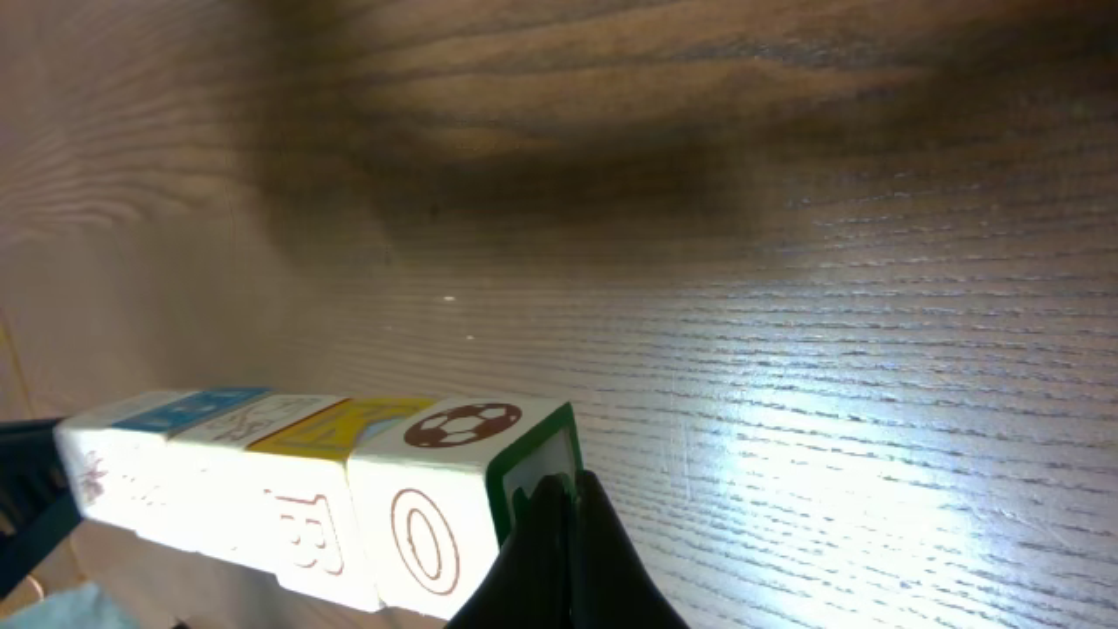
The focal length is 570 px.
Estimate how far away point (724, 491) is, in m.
0.174
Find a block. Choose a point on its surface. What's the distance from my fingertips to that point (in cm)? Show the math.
Where the fingertips would meet: at (552, 520), depth ≈ 9.5 cm
Block: at (441, 472), depth ≈ 9.1 cm
Forward = object depth − fingertip depth = 9.1 − 9.5 = -0.4 cm
Right of the fingertips ≈ -1.8 cm
Down from the fingertips ≈ -0.9 cm
Distance = √(forward² + right² + down²) = √((-0.4)² + (-1.8)² + (-0.9)²) = 2.1 cm
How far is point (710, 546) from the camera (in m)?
0.181
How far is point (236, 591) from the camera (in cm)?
44.0
